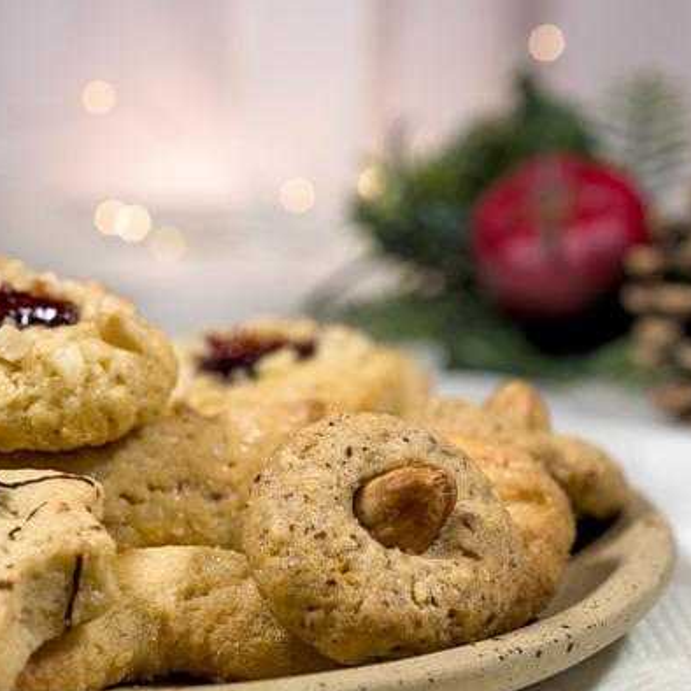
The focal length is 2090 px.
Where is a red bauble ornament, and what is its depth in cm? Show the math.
Position in the image: (556, 235)
Opposite edges: (484, 284), (632, 183)
Size in the image = √((632 − 484)² + (284 − 183)²) = 179 px
Physical size ≈ 5.1 cm
Distance from the camera = focal length × physical size / size in the image = 2090 × 5.1 / 179 = 59.5 cm
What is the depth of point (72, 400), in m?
0.383
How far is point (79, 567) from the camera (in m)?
0.358
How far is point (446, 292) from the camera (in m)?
0.640
